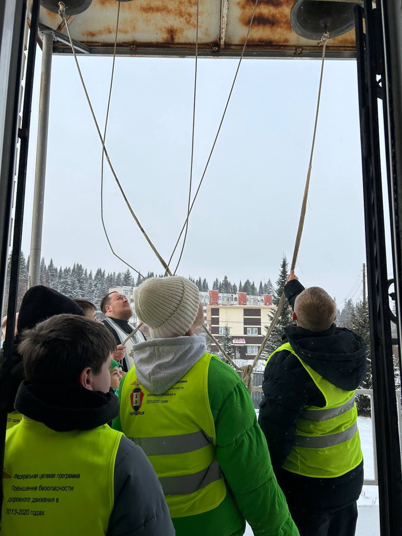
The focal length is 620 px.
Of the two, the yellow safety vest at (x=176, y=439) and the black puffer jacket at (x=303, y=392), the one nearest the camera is the yellow safety vest.
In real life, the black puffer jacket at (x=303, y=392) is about 0.95 m long.
